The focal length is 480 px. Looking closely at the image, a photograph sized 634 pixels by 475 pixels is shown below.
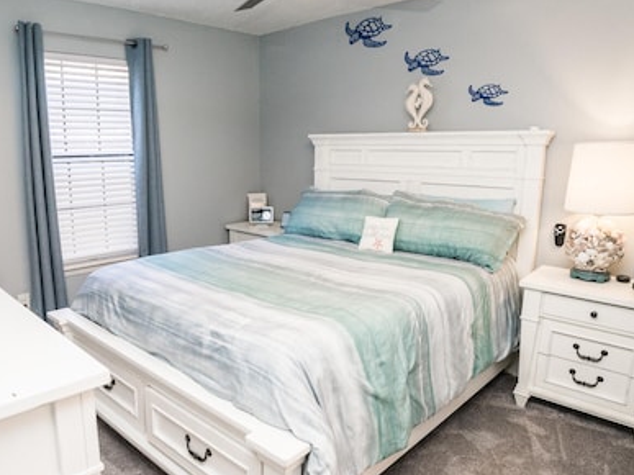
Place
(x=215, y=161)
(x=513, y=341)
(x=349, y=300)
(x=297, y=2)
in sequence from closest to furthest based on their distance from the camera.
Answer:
1. (x=349, y=300)
2. (x=513, y=341)
3. (x=297, y=2)
4. (x=215, y=161)

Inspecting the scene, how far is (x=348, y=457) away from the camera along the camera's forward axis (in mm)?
1667

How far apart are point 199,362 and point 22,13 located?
2.68m

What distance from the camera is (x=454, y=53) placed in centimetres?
334

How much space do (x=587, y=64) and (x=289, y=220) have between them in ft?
6.57

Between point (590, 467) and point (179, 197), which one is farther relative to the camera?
point (179, 197)

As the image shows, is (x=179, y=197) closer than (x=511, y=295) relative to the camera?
No

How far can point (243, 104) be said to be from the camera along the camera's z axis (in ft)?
14.5

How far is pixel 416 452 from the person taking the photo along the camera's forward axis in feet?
7.61

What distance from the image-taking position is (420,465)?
2226 millimetres

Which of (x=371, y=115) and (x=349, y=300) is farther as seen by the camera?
(x=371, y=115)

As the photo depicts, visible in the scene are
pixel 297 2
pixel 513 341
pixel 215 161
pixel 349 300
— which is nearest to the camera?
pixel 349 300

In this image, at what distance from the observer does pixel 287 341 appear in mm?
1690

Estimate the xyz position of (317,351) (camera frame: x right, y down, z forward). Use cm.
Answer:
(-1, 39, 168)

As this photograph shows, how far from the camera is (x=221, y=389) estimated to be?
1.73 m

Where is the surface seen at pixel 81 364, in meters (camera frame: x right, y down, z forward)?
(-0.49, 0.27, 0.94)

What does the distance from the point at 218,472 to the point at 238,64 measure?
141 inches

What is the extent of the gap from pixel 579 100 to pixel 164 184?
290cm

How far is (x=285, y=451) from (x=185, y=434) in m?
0.56

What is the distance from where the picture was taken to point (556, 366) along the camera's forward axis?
272 centimetres

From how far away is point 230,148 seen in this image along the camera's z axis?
4.35 m

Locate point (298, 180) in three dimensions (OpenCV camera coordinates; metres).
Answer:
(-0.19, -0.51, 4.37)

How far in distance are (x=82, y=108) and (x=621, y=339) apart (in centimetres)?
355
